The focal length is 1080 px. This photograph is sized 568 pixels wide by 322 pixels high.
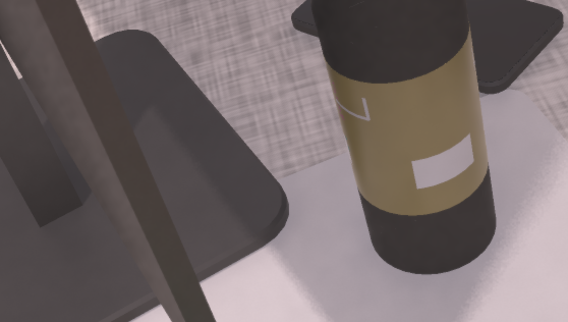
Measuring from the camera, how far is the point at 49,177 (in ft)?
1.807

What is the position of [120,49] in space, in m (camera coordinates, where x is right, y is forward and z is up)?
(-0.100, 0.666, 0.068)

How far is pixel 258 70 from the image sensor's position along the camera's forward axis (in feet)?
2.091

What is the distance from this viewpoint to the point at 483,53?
58.8 cm

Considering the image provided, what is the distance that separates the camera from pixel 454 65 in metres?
0.425

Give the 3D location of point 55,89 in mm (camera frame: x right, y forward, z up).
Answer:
(-67, 318, 21)

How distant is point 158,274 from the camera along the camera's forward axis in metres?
0.310

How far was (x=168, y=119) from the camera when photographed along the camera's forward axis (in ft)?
1.987

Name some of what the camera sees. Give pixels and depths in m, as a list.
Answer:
- monitor [63,238]: 0.555 m

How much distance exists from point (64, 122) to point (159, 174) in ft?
0.693

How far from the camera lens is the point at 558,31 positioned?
0.595 meters

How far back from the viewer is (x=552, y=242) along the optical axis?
494 mm
